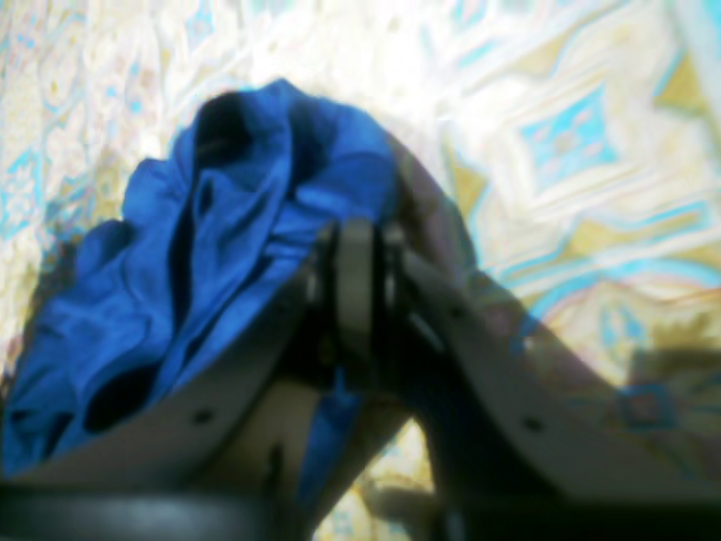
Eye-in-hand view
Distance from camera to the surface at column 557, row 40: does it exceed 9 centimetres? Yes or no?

yes

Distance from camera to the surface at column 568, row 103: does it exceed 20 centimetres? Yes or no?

no

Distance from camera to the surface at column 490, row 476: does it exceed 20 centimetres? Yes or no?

no

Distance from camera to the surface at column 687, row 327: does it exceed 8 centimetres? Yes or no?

yes

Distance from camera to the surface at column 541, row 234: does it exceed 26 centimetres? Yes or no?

no

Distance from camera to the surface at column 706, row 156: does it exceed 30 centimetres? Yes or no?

no

